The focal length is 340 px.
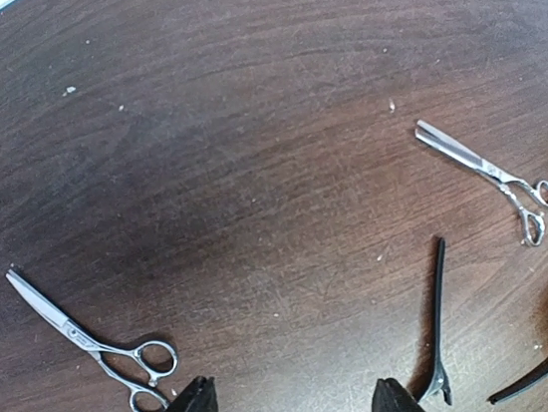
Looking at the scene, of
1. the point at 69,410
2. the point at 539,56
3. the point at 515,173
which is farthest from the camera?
the point at 539,56

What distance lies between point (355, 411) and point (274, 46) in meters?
0.268

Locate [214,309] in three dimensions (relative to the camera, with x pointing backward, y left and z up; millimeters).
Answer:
(-199, 37, -64)

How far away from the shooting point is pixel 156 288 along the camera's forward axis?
0.200 m

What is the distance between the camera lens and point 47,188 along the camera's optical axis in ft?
0.689

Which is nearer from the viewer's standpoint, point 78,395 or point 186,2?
point 78,395

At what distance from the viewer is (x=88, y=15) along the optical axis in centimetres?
24.2

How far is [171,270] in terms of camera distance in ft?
0.666

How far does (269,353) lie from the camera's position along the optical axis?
0.195m

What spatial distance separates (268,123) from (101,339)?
0.186 m

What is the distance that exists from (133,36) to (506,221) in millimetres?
336

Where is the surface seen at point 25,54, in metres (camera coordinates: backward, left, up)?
(-0.233, 0.232, 0.143)

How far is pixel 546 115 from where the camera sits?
244 millimetres

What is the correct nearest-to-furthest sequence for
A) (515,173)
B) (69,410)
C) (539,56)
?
(69,410), (515,173), (539,56)

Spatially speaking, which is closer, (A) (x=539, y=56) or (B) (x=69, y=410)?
(B) (x=69, y=410)

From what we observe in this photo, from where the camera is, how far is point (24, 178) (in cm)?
21.1

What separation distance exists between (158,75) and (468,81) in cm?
25.4

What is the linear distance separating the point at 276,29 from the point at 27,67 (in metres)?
0.224

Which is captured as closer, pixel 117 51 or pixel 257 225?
pixel 257 225

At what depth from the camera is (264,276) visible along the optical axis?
20.5cm

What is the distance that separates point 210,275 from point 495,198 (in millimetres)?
219

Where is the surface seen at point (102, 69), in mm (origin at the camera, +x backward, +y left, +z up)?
(-231, 138, 110)

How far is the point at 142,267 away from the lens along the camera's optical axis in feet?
0.664
